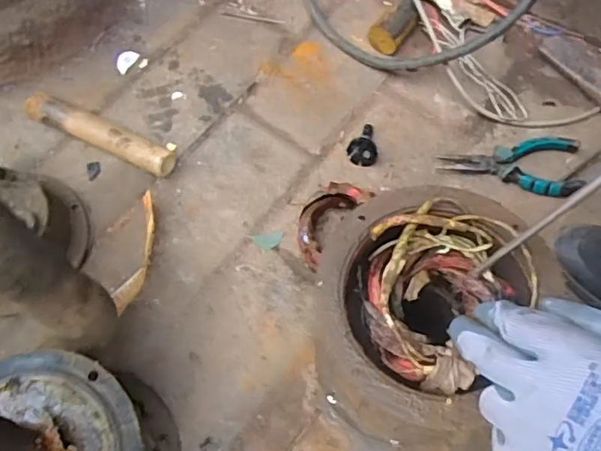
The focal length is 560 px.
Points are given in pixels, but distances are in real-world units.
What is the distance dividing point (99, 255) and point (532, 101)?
537 mm

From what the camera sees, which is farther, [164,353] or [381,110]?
[381,110]

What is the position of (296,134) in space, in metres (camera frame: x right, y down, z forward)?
(-0.005, -0.108, 0.668)

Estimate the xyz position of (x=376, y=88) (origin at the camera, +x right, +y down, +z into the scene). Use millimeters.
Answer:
(94, -170, 693)

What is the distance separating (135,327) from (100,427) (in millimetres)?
170

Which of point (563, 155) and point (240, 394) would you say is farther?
point (563, 155)

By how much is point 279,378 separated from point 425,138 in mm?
323

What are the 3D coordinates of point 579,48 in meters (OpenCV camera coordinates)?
(0.359, -0.228, 0.721)

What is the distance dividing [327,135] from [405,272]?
0.306 metres

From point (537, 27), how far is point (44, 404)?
71.2 cm

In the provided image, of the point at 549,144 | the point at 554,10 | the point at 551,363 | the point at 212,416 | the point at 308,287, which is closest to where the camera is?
the point at 551,363

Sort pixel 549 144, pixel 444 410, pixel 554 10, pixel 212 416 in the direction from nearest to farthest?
pixel 444 410, pixel 212 416, pixel 549 144, pixel 554 10

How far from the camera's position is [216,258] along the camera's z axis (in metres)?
0.600

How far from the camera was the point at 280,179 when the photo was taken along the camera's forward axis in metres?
0.640

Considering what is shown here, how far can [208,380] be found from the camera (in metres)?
0.542

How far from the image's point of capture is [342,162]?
648mm

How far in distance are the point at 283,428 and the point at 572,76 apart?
532 mm

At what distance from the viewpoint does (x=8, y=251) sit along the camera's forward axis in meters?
0.320

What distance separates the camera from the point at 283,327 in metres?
0.566

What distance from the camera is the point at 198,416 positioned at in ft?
1.736

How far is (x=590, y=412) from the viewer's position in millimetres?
282

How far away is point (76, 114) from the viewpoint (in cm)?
64.6
